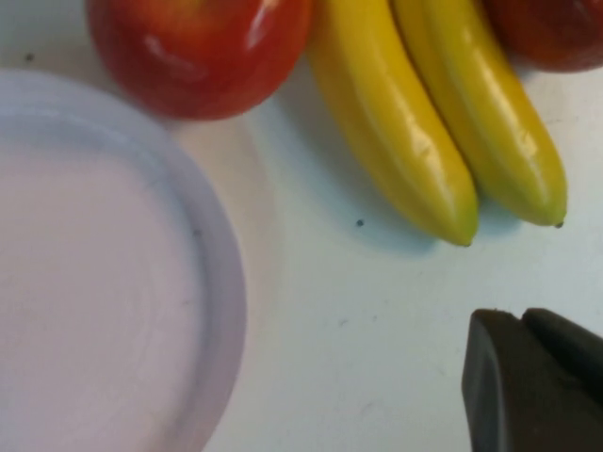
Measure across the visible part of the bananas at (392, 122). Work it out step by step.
True size ≈ 3.8 cm
Opposite edges: (349, 143), (432, 104)
Size in pixels = √((432 - 349)² + (143 - 104)²) = 92 px
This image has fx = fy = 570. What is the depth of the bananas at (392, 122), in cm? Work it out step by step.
Depth = focal length × true size / size in pixels = 570 × 3.8 / 92 = 23.5 cm
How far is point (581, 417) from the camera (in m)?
0.070
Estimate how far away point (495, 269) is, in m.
0.275
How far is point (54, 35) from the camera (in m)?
0.248
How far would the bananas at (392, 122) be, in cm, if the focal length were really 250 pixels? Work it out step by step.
Depth = focal length × true size / size in pixels = 250 × 3.8 / 92 = 10.3 cm
